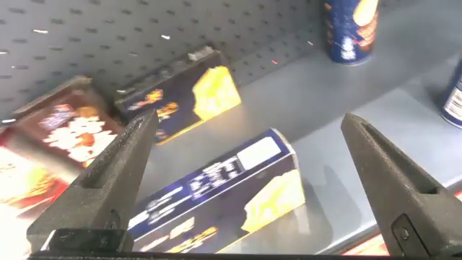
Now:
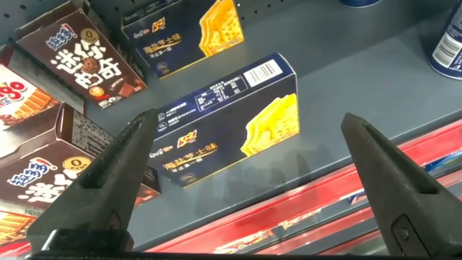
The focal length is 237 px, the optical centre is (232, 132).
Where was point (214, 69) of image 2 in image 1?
[213, 133]
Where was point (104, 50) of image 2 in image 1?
[103, 124]
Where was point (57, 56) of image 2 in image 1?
[53, 135]
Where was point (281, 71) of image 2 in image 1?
[278, 150]
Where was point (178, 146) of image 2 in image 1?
[172, 237]
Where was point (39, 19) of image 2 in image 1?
[39, 102]
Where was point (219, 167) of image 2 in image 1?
[222, 247]
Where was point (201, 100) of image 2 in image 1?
[195, 184]
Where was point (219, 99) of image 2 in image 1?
[215, 183]
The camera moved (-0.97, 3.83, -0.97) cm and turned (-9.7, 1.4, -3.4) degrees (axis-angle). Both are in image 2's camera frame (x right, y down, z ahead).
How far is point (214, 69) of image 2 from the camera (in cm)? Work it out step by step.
Match in image 1: (213, 133)
Lens distortion: small
Corrected for the turn = (213, 133) rotated by (9.7, -1.4, 3.4) degrees = (208, 91)
Shift in y = 91 - 69 = 22 px
Pixels from centre = 91 - 132 = -41 px
Depth = (focal length * move down - pixels from centre * move ahead) / shift = (237 * 3.83 - (-41) * (-0.97)) / 22 = (907.71 - 39.77) / 22 = 867.94 / 22 = 39.5 cm
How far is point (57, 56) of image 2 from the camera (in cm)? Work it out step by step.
Match in image 1: (53, 135)
Lens distortion: small
Corrected for the turn = (53, 135) rotated by (9.7, -1.4, 3.4) degrees = (42, 83)
Shift in y = 83 - 56 = 27 px
Pixels from centre = 83 - 132 = -49 px
Depth = (focal length * move down - pixels from centre * move ahead) / shift = (237 * 3.83 - (-49) * (-0.97)) / 27 = (907.71 - 47.53) / 27 = 860.18 / 27 = 31.9 cm
